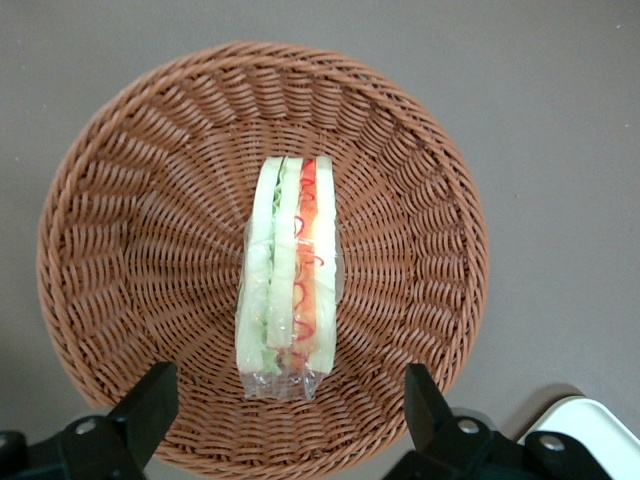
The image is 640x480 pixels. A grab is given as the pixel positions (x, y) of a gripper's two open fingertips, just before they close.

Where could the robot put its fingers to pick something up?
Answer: [[211, 297], [364, 290]]

